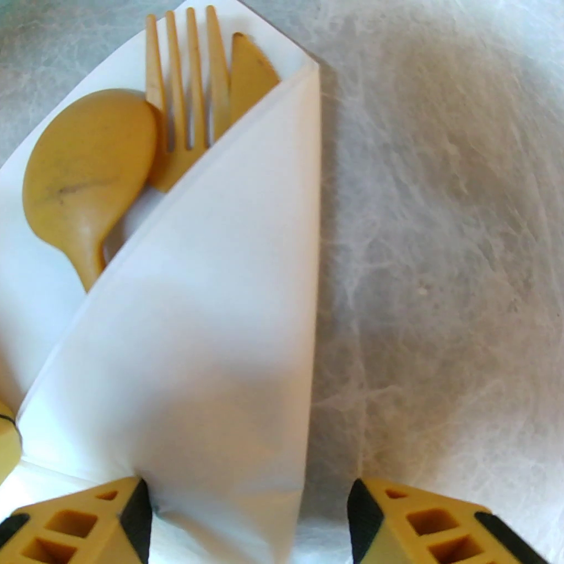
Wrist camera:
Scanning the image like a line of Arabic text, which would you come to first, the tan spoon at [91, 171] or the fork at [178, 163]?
the fork
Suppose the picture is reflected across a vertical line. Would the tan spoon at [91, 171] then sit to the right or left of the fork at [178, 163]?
right
